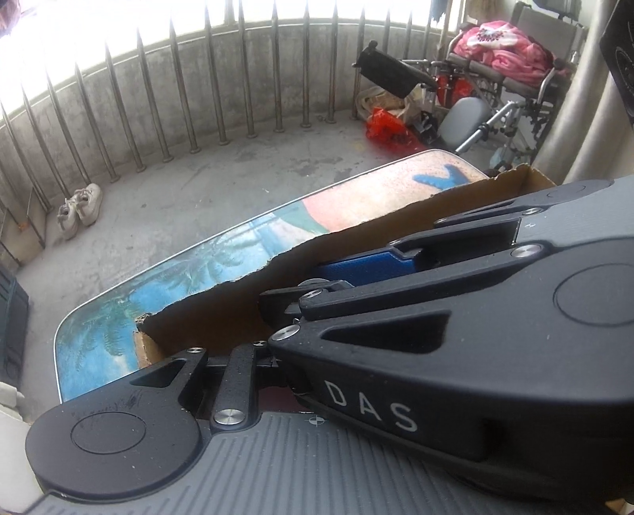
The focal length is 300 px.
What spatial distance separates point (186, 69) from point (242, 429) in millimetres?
1448

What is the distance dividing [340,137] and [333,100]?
0.21 m

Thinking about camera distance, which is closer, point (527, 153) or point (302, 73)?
point (527, 153)

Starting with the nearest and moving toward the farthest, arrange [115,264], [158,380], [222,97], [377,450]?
1. [377,450]
2. [158,380]
3. [115,264]
4. [222,97]

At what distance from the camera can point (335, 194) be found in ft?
1.31

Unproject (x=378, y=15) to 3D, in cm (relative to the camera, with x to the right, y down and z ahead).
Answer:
(26.5, -118.3, 104.2)

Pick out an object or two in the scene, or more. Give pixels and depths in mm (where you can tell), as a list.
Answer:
- wheelchair (495, 79): 786 mm
- box (245, 313)

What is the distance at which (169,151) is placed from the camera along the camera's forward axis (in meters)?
1.30

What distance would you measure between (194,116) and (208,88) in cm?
16.4

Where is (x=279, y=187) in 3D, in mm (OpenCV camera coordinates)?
(-192, -307, 1227)

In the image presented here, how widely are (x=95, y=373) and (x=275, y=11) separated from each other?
135.5 cm

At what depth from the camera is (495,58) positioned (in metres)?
0.73

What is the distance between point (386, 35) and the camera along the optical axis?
1.13 m

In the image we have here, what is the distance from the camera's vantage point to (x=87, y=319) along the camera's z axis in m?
0.22

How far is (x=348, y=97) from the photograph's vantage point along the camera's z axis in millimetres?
1450

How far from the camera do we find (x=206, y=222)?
3.509 feet

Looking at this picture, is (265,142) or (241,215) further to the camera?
(265,142)

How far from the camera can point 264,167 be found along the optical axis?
132.1 centimetres
